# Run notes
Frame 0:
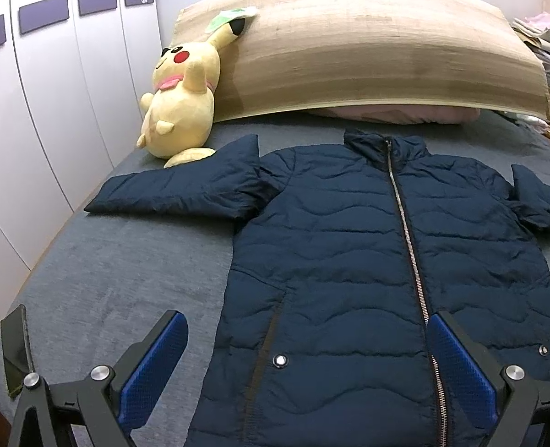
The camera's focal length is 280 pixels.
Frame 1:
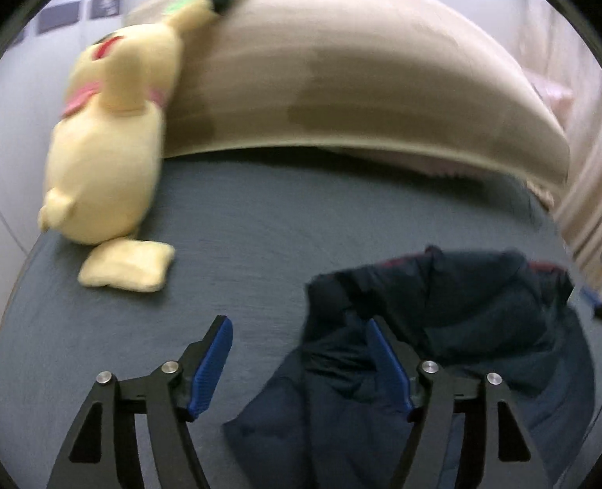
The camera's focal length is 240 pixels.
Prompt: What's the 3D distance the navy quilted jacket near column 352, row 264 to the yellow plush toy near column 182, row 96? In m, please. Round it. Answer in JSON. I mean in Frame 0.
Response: {"value_m": 0.52}

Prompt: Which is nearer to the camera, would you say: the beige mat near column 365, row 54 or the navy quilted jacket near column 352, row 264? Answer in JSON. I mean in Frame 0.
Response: {"value": "navy quilted jacket"}

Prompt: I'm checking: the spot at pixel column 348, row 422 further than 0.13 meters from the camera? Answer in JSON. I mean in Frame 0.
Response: {"value": true}

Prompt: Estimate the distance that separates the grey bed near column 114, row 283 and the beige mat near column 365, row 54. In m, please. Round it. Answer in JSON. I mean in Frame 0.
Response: {"value_m": 0.71}

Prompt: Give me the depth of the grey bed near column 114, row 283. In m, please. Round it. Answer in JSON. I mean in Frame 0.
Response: {"value_m": 0.38}

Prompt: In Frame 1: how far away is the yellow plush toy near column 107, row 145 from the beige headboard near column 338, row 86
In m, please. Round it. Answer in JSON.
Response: {"value_m": 0.30}

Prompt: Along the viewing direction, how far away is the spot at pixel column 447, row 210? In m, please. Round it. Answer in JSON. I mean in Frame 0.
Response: {"value_m": 0.38}

